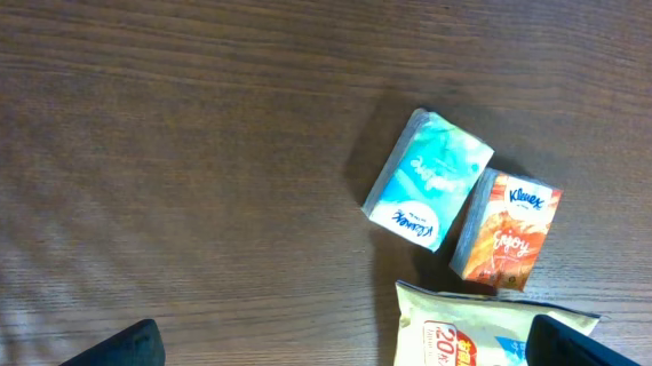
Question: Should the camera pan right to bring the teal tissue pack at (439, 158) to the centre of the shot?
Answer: yes

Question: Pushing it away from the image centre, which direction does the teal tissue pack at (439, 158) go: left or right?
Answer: right

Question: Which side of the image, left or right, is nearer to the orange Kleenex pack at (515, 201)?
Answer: right

